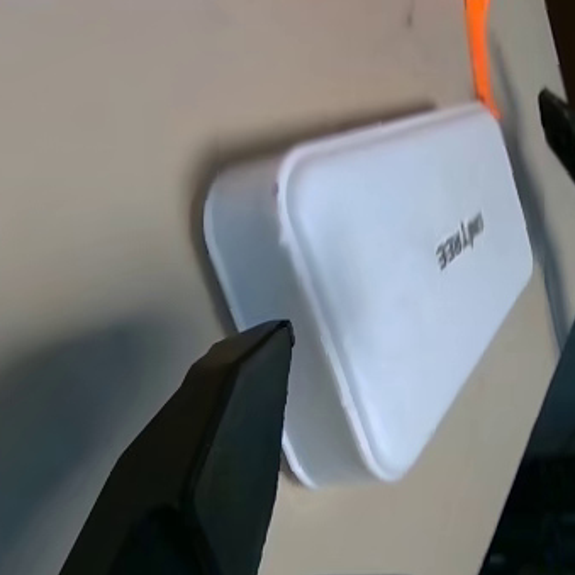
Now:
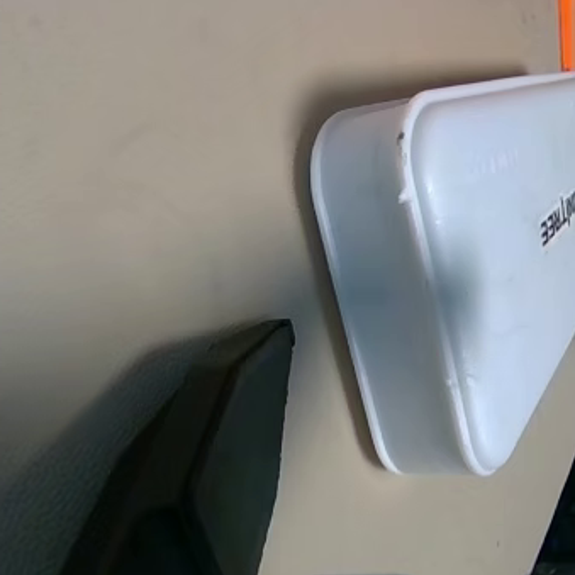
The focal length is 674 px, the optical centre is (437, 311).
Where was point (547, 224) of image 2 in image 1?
[444, 249]
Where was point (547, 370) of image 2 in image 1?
[455, 382]
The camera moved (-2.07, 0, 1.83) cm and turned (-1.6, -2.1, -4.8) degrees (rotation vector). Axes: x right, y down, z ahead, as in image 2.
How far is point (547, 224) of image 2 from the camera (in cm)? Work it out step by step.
Match in image 1: (444, 249)
Lens distortion: small
With the camera's turn undone = (444, 249) rotated by (1.6, 2.1, 4.8) degrees = (475, 232)
Parallax in x = 475 - 547 = -72 px
Pixels from centre = 475 - 437 = 38 px
Depth = (focal length * move right - pixels from centre * move ahead) / parallax = (674 * (-2.07) - 38 * 1.83) / (-72) = (-1395.18 - 69.54) / (-72) = -1464.72 / (-72) = 20.3 cm
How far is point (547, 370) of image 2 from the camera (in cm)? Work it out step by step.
Match in image 1: (455, 382)
Lens distortion: small
With the camera's turn undone = (455, 382) rotated by (1.6, 2.1, 4.8) degrees = (474, 365)
Parallax in x = 474 - 547 = -73 px
Pixels from centre = 474 - 437 = 37 px
Depth = (focal length * move right - pixels from centre * move ahead) / parallax = (674 * (-2.07) - 37 * 1.83) / (-73) = (-1395.18 - 67.71) / (-73) = -1462.89 / (-73) = 20.0 cm
